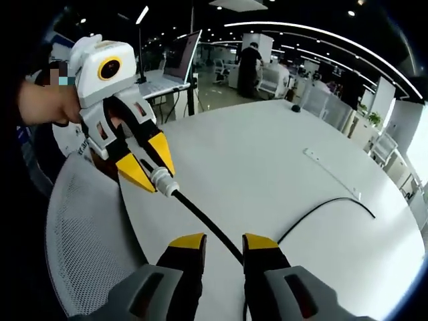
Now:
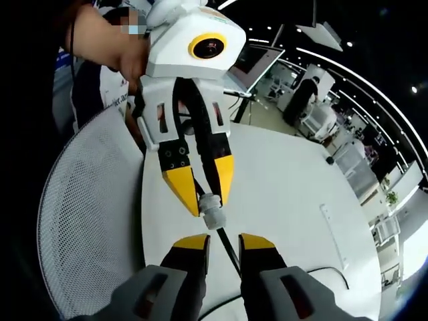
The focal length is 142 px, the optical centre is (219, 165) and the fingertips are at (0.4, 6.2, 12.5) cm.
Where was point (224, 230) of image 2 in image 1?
[181, 193]
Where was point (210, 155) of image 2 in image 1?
[144, 139]
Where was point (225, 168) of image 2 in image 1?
[159, 143]
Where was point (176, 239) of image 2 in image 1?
[171, 239]
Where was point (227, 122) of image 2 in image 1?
[149, 111]
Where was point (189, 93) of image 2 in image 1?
[117, 107]
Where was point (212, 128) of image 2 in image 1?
[138, 120]
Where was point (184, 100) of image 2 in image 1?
[117, 114]
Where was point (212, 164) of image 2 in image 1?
[148, 144]
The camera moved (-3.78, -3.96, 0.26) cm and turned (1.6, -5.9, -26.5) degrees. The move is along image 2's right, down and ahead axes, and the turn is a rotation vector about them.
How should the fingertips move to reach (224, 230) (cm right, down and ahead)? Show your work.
In image 1: (181, 193)
Lens distortion: too large to triangulate
Depth by eye ≈ 12.5 cm
Right of the camera ≈ 0.4 cm
Down from the camera ≈ 6.2 cm
From the fingertips = (right, down, depth) − fingertips = (0.4, 6.2, 12.5) − (0.4, 6.2, 12.5) = (0.0, 0.0, 0.0) cm
Would the fingertips close on that exact spot? yes
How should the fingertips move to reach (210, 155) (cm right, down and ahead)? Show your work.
In image 1: (144, 139)
Lens distortion: too large to triangulate
Depth by eye ≈ 13.2 cm
Right of the camera = (x − centre x) × depth / focal length = (210 − 219) × 13.2 / 142 = -0.8 cm
Down from the camera = (y − centre y) × depth / focal length = (155 − 165) × 13.2 / 142 = -0.9 cm
From the fingertips = (right, down, depth) − fingertips = (-0.8, -0.9, 13.2) − (0.4, 6.2, 12.5) = (-1.2, -7.1, 0.7) cm
Would the fingertips close on that exact spot? no
